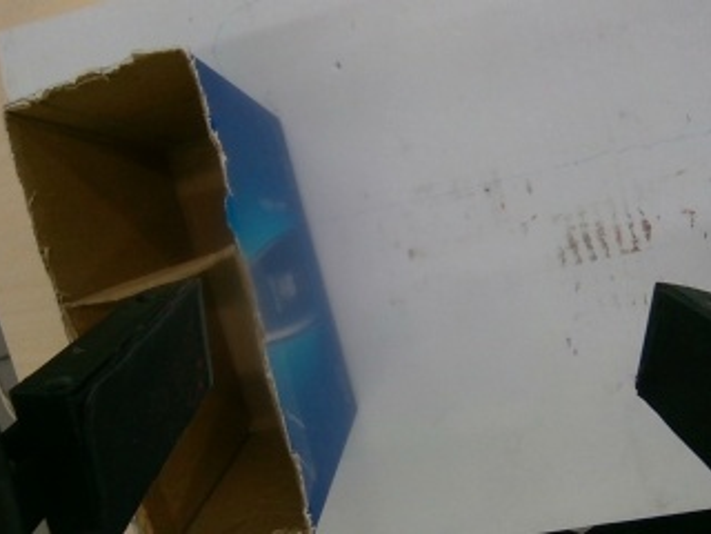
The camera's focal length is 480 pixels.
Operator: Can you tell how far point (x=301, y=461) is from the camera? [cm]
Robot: The camera is 24.8 cm from point (x=301, y=461).
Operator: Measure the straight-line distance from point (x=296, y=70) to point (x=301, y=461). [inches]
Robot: Around 11.3 in, point to point.
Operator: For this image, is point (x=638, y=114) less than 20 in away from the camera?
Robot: Yes
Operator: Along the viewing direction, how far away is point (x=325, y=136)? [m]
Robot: About 0.381 m from the camera.
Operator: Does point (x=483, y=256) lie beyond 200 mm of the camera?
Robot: Yes
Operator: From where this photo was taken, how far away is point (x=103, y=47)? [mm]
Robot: 394 mm.
